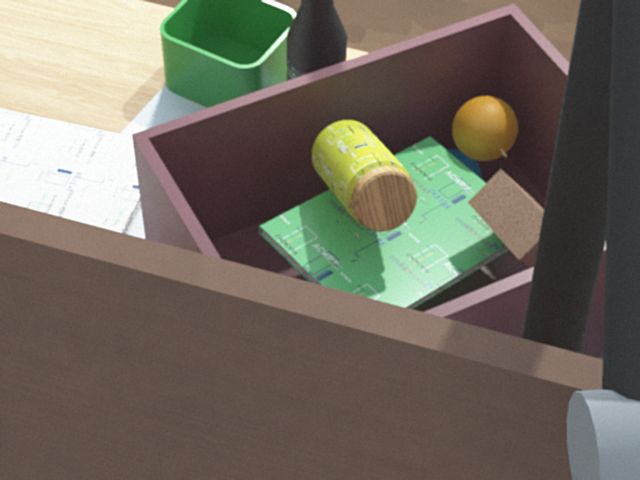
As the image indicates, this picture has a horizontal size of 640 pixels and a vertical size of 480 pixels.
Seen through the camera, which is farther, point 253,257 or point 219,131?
point 253,257

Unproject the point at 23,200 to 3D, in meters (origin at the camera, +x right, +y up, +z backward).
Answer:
(-0.297, 0.040, -1.396)

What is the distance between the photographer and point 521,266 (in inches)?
53.45

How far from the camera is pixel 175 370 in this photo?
0.748 metres

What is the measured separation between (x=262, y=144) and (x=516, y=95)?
270mm

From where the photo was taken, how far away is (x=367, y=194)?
3.924 feet

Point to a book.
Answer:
[399,253]

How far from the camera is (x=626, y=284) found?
596 millimetres

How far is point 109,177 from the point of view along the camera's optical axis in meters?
1.418

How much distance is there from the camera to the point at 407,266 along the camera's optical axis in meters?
1.255

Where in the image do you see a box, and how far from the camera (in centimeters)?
(510,215), 122.3 centimeters

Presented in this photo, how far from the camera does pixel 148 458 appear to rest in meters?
0.830

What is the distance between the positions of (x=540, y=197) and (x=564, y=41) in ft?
5.279

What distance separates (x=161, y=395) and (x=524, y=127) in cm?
72.3

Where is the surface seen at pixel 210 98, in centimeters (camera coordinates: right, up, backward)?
(-11.7, 15.1, -148.6)

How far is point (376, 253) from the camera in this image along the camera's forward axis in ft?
4.138

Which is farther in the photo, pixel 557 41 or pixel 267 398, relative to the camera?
pixel 557 41

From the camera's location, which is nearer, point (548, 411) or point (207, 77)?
point (548, 411)

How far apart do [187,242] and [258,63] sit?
1.030 ft
